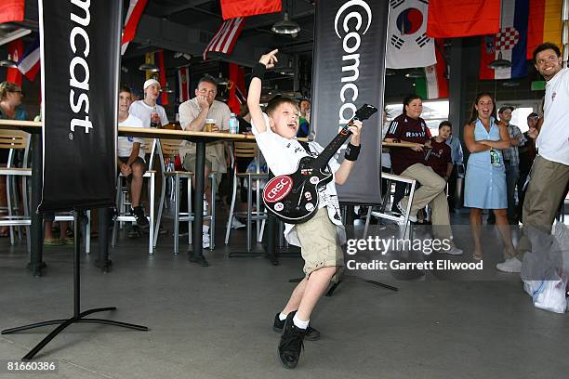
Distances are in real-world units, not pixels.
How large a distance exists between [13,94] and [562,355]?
5243mm

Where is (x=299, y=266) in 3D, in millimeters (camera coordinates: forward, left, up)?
(3971, -122, -609)

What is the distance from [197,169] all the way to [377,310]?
1.93 m

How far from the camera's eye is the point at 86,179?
7.38 feet

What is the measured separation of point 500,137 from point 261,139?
289 cm

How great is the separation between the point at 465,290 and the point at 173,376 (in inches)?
86.5

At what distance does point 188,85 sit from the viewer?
14.7 m

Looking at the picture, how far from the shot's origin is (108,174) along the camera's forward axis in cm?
242

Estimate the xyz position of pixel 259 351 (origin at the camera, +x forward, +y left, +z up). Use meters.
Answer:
(2.10, 0.10, -0.68)

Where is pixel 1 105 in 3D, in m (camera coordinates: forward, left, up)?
(5.06, 2.87, 0.85)

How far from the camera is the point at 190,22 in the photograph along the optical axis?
13.0 m

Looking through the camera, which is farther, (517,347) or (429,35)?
(429,35)

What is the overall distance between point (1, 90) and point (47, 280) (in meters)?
2.72

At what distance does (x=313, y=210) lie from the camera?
2.08 meters

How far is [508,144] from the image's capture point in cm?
425

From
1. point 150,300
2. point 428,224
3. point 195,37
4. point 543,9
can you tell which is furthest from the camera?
point 195,37

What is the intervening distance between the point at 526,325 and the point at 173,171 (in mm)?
3469

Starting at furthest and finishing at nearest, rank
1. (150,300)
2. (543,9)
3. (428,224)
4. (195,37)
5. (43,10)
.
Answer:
(195,37)
(543,9)
(428,224)
(150,300)
(43,10)

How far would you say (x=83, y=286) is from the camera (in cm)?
314

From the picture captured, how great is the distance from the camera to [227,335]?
7.47 feet

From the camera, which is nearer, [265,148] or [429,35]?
[265,148]

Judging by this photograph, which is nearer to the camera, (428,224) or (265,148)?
(265,148)

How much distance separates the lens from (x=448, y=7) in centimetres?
648
